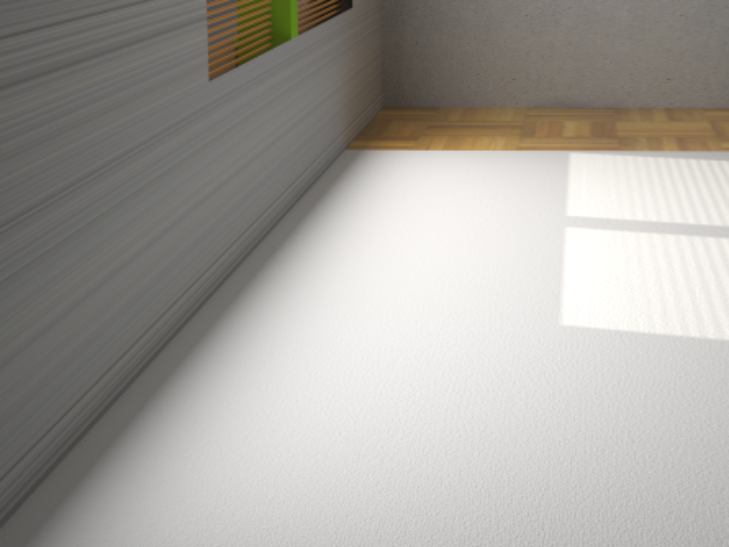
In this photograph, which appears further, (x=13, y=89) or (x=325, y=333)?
(x=325, y=333)

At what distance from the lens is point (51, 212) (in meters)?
3.23

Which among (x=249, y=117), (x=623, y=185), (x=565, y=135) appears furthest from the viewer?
(x=565, y=135)

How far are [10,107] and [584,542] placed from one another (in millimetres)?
1420

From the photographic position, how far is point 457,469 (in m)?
3.24

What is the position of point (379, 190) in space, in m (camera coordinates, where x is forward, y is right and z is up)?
(6.08, 0.06, 0.34)

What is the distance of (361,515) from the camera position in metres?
3.03

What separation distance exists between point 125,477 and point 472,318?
4.43 ft

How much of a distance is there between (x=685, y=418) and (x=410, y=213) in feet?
7.66

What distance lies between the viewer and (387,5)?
819 cm

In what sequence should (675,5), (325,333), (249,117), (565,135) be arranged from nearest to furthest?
1. (325,333)
2. (249,117)
3. (565,135)
4. (675,5)

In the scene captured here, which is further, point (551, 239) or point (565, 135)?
point (565, 135)

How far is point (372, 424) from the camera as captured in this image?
351cm

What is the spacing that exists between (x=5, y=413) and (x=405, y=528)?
828 millimetres

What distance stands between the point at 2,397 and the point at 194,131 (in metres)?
1.48

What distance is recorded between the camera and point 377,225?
5.48 metres

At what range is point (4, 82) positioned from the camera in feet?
9.62

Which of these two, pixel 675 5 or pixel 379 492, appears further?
pixel 675 5

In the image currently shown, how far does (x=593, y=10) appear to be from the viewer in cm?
803

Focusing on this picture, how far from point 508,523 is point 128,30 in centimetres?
159

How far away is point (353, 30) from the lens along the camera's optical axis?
717 cm

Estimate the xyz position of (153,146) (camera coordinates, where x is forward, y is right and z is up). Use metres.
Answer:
(3.94, -0.56, 0.34)

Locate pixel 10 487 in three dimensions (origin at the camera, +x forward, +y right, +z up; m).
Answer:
(3.09, -0.70, -0.42)
